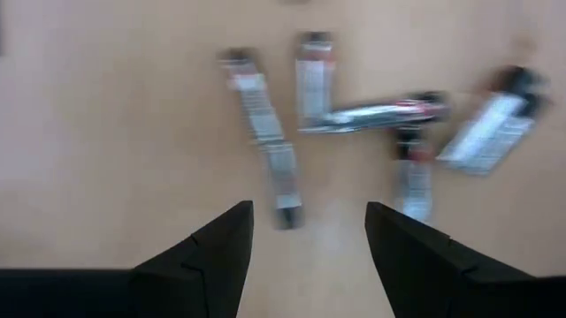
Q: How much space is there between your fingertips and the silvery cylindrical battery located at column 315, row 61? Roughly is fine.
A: 7 centimeters
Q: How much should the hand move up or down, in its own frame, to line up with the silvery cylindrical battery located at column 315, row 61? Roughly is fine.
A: up: 5 centimeters
